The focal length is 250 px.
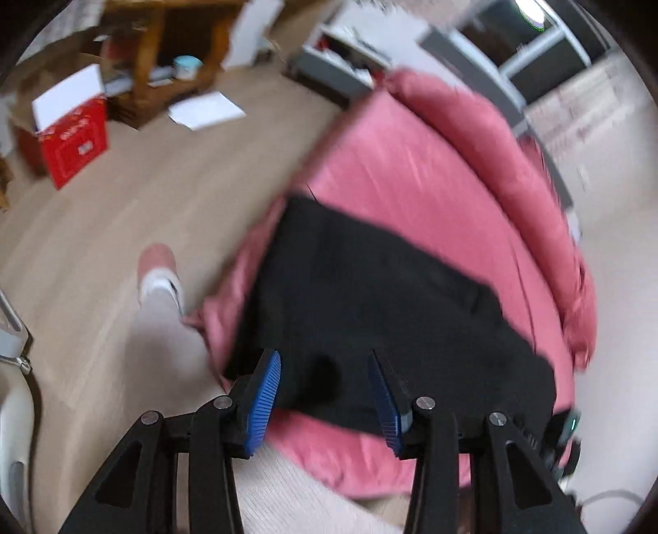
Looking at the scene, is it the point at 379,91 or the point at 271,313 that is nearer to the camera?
the point at 271,313

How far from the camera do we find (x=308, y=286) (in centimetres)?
20.3

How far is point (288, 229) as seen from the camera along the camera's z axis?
219mm

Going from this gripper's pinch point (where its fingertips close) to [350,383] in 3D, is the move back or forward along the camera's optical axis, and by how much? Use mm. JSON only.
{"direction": "forward", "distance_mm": 53}

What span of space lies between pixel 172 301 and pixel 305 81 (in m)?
1.677

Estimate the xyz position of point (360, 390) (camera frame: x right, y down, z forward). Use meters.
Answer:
(0.028, 0.082, 0.186)

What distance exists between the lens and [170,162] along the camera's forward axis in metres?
0.692

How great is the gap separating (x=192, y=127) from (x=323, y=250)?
1.000 m

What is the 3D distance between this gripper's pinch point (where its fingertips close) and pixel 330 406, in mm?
73

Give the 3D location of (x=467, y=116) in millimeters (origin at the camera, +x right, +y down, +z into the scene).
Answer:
(415, -493, 521)

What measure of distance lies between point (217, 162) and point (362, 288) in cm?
84.3

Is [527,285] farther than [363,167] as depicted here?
Yes

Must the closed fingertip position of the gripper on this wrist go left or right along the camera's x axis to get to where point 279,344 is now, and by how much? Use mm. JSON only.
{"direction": "left", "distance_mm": 32}

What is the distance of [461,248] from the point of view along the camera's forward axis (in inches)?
15.58

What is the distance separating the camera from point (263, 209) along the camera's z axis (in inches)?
32.15

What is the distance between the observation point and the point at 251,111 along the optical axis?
3.189 feet

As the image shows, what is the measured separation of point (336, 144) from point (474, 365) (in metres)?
0.400

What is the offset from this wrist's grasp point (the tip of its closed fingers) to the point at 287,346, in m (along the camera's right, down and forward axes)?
(-0.026, 0.008, 0.044)

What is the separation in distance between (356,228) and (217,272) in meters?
0.532

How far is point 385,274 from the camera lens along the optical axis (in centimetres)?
24.1

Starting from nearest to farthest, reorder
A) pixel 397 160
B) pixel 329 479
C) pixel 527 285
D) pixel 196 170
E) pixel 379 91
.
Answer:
pixel 329 479 → pixel 397 160 → pixel 527 285 → pixel 379 91 → pixel 196 170

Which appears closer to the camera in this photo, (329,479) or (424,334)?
(329,479)

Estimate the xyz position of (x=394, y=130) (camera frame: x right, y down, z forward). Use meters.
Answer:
(0.157, -0.352, 0.475)

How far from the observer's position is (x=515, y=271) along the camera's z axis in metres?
0.527

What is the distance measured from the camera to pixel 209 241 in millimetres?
683

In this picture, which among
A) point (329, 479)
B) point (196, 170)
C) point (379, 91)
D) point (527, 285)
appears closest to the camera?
point (329, 479)

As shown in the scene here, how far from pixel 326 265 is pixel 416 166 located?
358 mm
